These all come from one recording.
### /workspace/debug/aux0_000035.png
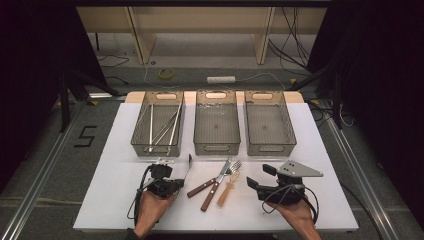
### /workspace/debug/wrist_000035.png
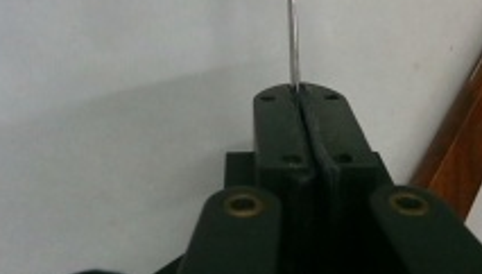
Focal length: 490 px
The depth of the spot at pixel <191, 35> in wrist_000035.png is 12 centimeters.
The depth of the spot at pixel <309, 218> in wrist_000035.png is 8 centimeters.
